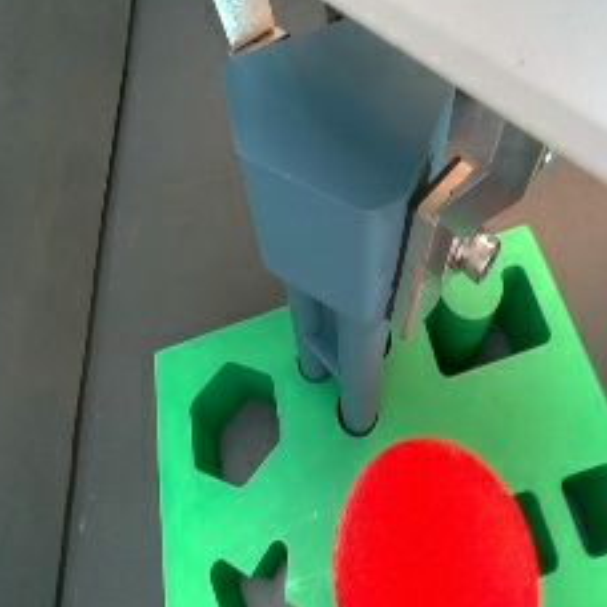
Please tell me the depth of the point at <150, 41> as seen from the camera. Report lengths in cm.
44cm
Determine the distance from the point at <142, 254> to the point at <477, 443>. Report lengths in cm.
27cm
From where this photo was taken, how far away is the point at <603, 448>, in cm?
20cm
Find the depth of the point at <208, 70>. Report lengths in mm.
406mm
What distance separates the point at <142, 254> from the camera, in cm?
34cm
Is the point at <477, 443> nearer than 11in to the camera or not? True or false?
True
